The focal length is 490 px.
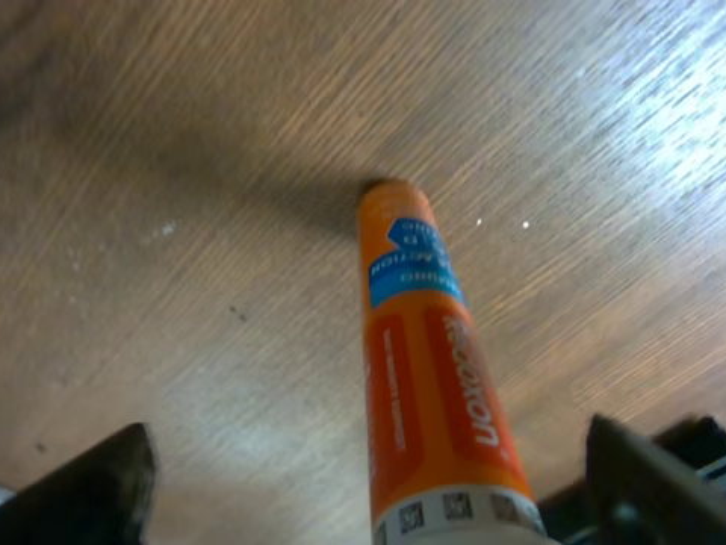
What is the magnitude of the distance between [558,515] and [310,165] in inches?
9.57

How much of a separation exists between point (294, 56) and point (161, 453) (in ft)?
0.684

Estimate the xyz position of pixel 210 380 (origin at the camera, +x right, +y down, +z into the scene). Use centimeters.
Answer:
(-7.1, 5.0, 22.7)

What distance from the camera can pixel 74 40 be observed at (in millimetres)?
149

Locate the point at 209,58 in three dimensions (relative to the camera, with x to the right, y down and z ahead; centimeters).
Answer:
(-4.9, -6.8, 15.3)

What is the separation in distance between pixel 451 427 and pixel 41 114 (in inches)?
6.47

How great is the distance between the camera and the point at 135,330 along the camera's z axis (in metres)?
0.210

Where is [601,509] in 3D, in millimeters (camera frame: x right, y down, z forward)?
(43, 43, 90)

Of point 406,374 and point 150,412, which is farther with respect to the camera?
point 150,412

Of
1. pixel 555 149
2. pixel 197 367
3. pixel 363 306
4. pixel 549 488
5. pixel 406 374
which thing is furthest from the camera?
pixel 549 488

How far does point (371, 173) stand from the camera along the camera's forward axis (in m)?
0.176

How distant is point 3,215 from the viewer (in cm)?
17.9

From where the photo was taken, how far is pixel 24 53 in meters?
0.150

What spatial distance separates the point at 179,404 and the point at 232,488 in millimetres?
69

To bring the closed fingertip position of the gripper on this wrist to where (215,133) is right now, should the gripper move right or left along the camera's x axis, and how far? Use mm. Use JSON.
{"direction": "left", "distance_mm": 48}

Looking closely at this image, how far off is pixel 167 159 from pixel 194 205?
0.061 ft

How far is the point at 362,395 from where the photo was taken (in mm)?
236

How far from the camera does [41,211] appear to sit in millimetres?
179

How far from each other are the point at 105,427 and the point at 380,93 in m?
0.208

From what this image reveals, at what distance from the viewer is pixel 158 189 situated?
0.577ft

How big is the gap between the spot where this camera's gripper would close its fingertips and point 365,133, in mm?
110

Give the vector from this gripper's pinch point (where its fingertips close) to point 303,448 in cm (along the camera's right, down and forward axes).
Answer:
(-2.9, 5.7, 16.0)

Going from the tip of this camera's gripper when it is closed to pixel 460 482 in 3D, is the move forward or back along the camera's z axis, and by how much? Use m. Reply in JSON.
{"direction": "back", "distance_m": 0.017}

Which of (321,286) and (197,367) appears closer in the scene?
(321,286)

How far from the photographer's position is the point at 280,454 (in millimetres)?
257

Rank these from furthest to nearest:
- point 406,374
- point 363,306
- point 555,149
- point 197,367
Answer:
point 197,367
point 555,149
point 363,306
point 406,374

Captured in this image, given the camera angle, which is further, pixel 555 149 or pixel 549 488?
pixel 549 488
